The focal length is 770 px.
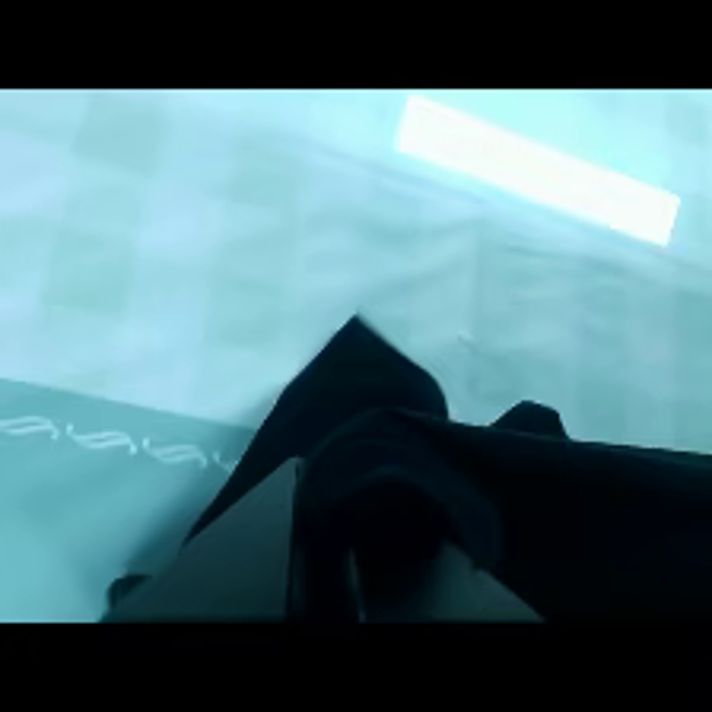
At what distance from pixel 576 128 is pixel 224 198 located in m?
0.266

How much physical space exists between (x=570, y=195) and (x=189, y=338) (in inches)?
11.01

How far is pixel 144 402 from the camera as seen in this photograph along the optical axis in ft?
1.187

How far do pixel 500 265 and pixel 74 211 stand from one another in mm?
248

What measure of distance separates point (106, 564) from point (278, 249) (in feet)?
0.602

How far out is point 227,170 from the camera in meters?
0.411

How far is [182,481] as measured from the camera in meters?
0.359

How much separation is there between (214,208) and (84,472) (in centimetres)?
15.4

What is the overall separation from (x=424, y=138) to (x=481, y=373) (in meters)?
0.150

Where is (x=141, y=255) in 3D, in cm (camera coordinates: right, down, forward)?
(-9.5, -5.6, 38.1)

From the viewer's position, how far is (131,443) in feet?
1.161

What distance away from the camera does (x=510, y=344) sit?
457 mm

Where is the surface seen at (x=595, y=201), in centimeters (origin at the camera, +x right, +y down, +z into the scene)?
(17.7, -11.2, 51.3)

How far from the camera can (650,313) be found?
0.508 meters

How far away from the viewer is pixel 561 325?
47.6 centimetres

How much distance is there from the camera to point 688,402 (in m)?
0.504

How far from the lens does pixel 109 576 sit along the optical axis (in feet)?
1.101

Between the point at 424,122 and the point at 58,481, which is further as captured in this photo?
the point at 424,122

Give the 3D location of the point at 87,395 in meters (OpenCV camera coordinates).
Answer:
(-0.113, 0.013, 0.352)

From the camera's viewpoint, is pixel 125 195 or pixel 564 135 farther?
pixel 564 135

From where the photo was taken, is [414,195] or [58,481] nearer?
[58,481]
